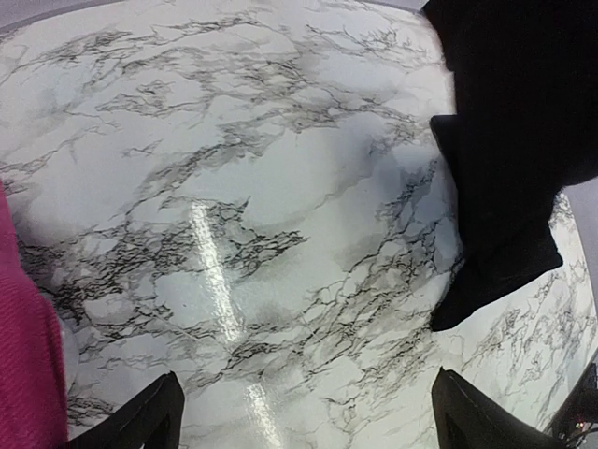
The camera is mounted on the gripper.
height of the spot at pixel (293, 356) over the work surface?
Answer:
~0.0 inches
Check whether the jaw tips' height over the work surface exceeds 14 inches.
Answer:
no
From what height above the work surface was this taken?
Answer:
~9.4 inches
